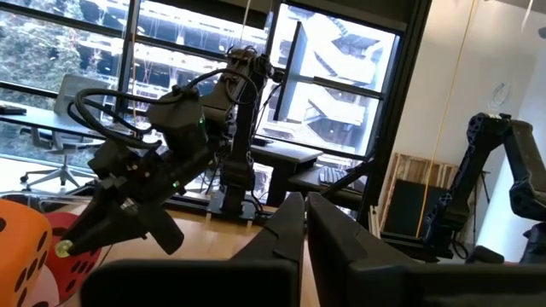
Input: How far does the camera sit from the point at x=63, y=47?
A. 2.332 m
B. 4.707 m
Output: A. 2.332 m
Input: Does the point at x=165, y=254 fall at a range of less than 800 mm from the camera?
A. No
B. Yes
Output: B. Yes
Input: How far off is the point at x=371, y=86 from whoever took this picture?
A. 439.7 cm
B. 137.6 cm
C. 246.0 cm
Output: C. 246.0 cm
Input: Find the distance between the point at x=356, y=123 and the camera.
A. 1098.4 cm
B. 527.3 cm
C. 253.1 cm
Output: C. 253.1 cm
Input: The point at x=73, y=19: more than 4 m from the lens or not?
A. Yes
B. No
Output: B. No
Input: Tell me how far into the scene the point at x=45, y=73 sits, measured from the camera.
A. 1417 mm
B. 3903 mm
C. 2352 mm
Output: C. 2352 mm
